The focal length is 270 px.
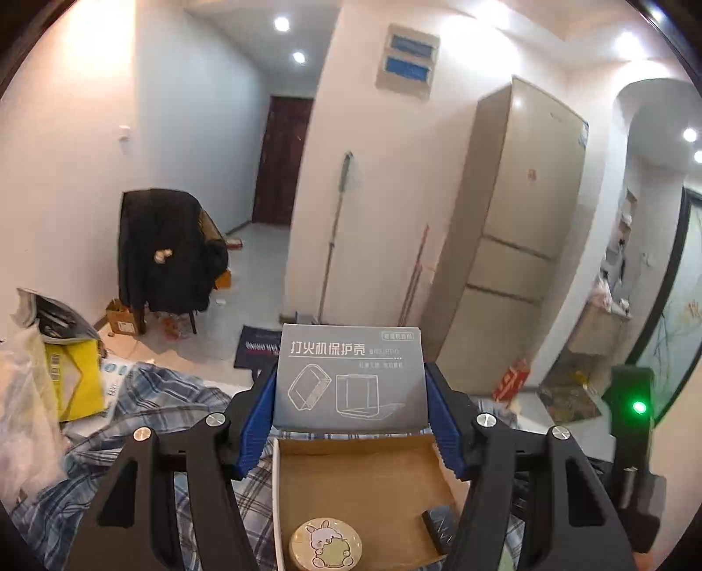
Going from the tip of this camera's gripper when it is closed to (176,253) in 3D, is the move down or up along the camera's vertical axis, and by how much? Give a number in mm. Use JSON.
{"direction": "up", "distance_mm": 246}

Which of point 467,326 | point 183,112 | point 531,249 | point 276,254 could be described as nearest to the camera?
point 531,249

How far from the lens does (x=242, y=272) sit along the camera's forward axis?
2.462 metres

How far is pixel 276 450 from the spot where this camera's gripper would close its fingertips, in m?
0.218

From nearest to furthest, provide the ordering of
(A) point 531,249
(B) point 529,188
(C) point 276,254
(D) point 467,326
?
(B) point 529,188 → (A) point 531,249 → (D) point 467,326 → (C) point 276,254

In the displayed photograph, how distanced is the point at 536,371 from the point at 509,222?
3.733 feet

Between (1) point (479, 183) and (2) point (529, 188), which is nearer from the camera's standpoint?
(2) point (529, 188)

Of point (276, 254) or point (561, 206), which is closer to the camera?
point (561, 206)

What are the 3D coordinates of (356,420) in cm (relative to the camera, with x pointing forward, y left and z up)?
(9.8, -0.2, -4.8)

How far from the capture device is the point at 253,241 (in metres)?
3.347

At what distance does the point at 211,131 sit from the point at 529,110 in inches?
109.48

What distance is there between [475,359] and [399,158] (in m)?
1.223

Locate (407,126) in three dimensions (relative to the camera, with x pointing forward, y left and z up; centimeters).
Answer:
(130.2, -32.8, 97.4)

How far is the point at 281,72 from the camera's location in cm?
280.6

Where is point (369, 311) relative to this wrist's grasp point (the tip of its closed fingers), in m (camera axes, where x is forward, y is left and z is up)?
(1.659, -0.126, -0.062)

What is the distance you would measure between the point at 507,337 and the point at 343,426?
4.954 feet

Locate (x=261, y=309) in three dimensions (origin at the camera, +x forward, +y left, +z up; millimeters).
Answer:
(1945, 670, -99)

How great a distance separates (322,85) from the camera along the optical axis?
1.204 metres

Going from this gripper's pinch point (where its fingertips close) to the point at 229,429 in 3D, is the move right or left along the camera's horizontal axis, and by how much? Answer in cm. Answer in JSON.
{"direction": "left", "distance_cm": 3.8}

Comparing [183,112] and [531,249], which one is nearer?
[531,249]

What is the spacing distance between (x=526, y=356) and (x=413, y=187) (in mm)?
1347

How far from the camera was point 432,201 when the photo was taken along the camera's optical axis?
147.9 centimetres

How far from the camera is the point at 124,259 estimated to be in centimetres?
100.3

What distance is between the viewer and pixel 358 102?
4.107ft

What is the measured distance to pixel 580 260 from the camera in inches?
45.40

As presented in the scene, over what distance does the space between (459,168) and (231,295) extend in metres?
1.890

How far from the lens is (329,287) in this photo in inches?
67.82
